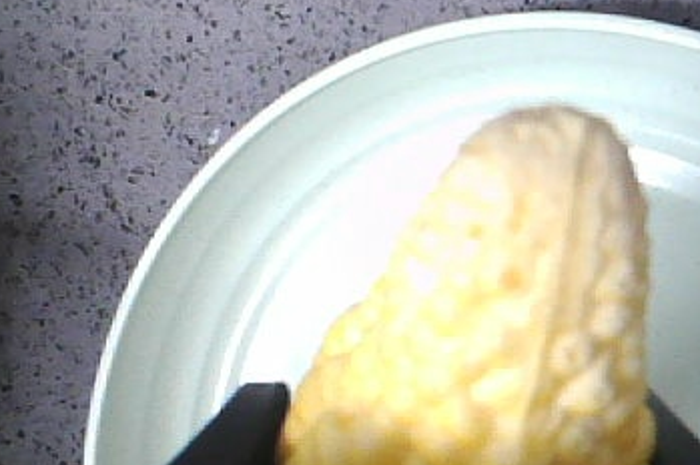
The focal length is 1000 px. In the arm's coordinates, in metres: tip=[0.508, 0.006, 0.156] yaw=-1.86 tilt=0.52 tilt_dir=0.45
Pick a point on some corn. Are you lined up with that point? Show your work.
Corn: at (470, 439)
Spot straight below the gripper: (450, 460)
Gap right in the picture ≈ 0.012 m
Gap up in the picture ≈ 0.010 m
Picture right, in the arm's axes = (cos(yaw), sin(yaw)) = (cos(-1.86), sin(-1.86)) = (-0.285, -0.958)
Picture up, in the arm's axes = (-sin(yaw), cos(yaw)) = (0.958, -0.285)
Move = gap right * picture right + gap up * picture up = 0.012 * (-0.285, -0.958) + 0.010 * (0.958, -0.285) = (0.006, -0.014) m
Target = tip + move = (0.508, 0.006) + (0.006, -0.014) = (0.514, -0.008) m
Distance to move = sqrt(0.006^2 + (-0.014)^2) = 0.015 m
Lined up (within 0.02 m)? 0.015 < 0.02, so yes
